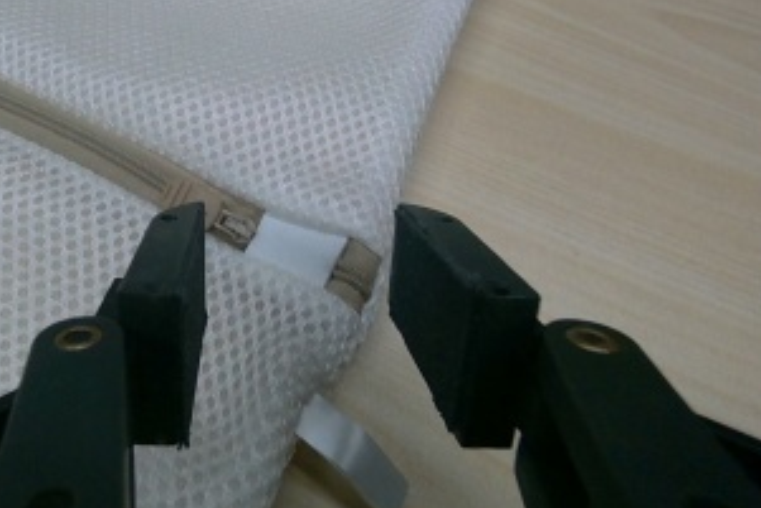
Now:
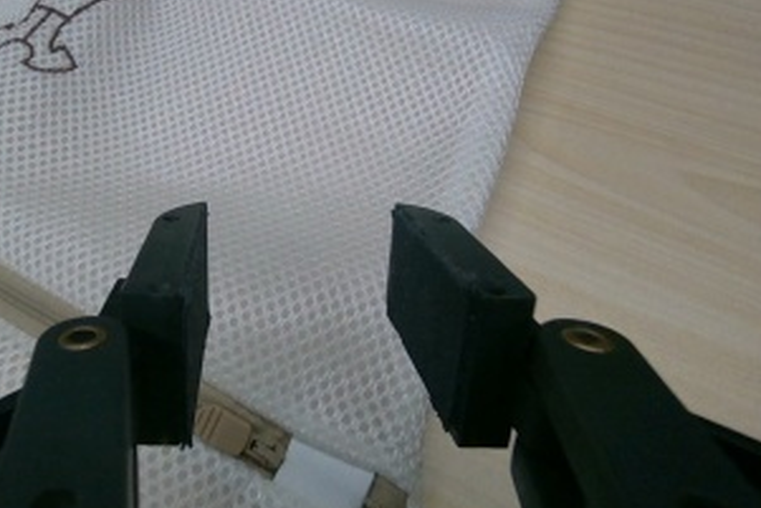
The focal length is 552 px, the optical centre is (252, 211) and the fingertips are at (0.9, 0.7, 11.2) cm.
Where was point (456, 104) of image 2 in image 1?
out of view
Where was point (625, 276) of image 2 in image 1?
[596, 95]
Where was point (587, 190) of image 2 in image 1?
[560, 21]
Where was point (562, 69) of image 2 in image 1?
out of view
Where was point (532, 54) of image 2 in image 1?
out of view
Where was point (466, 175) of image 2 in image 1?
out of view
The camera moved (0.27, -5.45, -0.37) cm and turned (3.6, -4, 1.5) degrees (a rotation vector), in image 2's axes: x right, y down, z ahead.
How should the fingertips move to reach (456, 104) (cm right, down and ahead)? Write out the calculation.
Same point in image 1: out of view, so can't triangulate
Estimated depth ≈ 21.6 cm
Right of the camera = (x - centre x) · depth / focal length = (456 - 252) · 21.6 / 552 = 8.0 cm
Down from the camera = (y - centre y) · depth / focal length = (104 - 211) · 21.6 / 552 = -4.2 cm
From the fingertips = (right, down, depth) - fingertips = (8.0, -4.2, 21.6) - (0.9, 0.7, 11.2) = (7.1, -4.9, 10.4) cm
Between the fingers? no
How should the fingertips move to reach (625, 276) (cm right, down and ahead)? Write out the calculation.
Same point in image 1: (596, 95)
Lens distortion: small
With the camera's turn undone = (596, 95) rotated by (-3.6, 4, -1.5) degrees = (645, 116)
Parallax in y = 116 - 276 = -160 px
Pixels from centre = 116 - 211 = -95 px
Depth = (focal length · move down - pixels from centre · move ahead) / parallax = (552 · (-5.45) - (-95) · (-0.37)) / (-160) = (-3008.4 - 35.15) / (-160) = -3043.55 / (-160) = 19.0 cm
Right of the camera ≈ 13.0 cm
Down from the camera ≈ 2.3 cm
From the fingertips = (right, down, depth) - fingertips = (13.0, 2.3, 19.0) - (0.9, 0.7, 11.2) = (12.1, 1.6, 7.8) cm
Between the fingers? no
